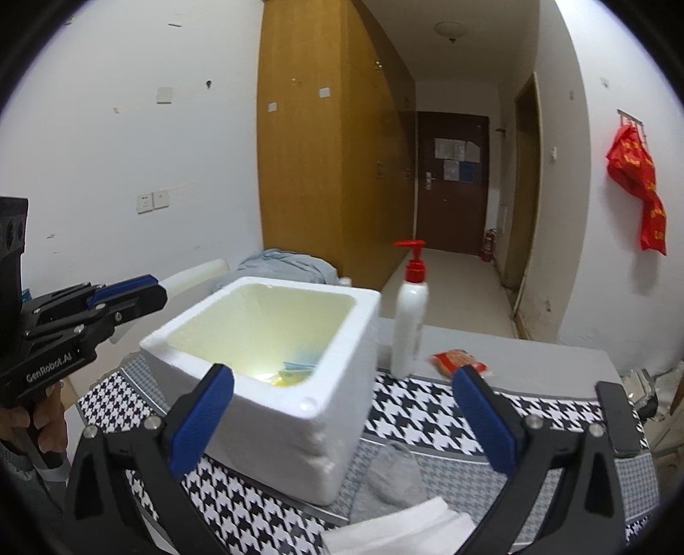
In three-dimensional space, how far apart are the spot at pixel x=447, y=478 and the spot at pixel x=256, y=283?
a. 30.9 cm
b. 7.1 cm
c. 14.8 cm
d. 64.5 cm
a
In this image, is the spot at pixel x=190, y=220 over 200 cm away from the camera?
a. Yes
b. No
b
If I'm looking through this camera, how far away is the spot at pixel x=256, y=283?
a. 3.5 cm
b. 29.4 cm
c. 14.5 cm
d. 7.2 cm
b
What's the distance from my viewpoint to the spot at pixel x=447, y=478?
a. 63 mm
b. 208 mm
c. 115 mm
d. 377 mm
b
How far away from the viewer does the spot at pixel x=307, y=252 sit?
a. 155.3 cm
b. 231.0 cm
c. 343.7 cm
a
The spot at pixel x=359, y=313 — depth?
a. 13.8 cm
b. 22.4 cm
b
